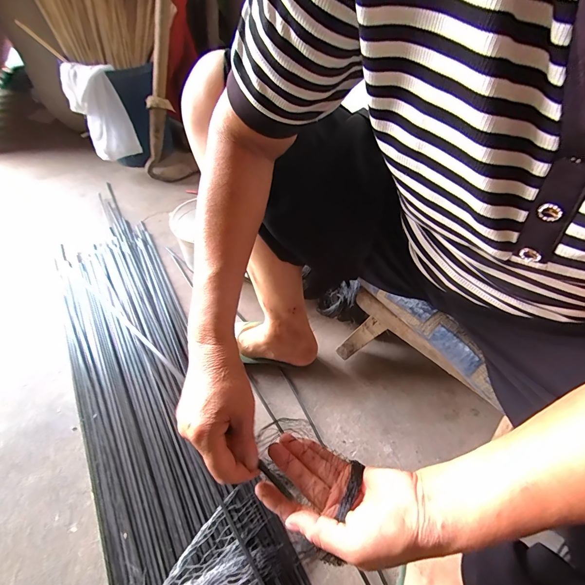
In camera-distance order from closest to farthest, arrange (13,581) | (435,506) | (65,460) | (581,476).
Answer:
1. (581,476)
2. (435,506)
3. (13,581)
4. (65,460)

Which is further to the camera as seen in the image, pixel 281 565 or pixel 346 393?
pixel 346 393

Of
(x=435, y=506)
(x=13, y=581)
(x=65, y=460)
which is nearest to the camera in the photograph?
(x=435, y=506)

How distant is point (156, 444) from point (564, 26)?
59.0 centimetres

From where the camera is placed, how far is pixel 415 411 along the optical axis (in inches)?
21.57

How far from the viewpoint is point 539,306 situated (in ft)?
0.89

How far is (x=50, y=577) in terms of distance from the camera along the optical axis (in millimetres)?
399

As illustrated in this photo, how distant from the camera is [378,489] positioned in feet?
0.87

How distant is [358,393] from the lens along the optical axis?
0.57 meters

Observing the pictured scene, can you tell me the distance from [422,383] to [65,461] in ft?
1.98

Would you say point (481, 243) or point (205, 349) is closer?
point (481, 243)

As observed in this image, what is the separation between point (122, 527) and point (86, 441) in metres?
0.14

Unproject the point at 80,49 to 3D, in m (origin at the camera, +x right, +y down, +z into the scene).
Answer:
(-0.675, -0.771, 1.003)

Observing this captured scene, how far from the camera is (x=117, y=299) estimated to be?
64.3 cm

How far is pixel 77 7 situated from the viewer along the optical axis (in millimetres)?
912

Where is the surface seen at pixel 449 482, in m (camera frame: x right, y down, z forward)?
(0.122, 0.148, 0.246)

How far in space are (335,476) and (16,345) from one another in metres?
0.65

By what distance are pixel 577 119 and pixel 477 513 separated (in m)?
0.25

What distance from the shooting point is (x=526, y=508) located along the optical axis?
0.21 m

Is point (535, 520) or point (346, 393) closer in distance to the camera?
point (535, 520)

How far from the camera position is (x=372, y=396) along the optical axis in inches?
22.20

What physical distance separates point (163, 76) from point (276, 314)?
70.3 cm

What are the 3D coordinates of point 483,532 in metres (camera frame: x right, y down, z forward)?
(0.135, 0.169, 0.222)
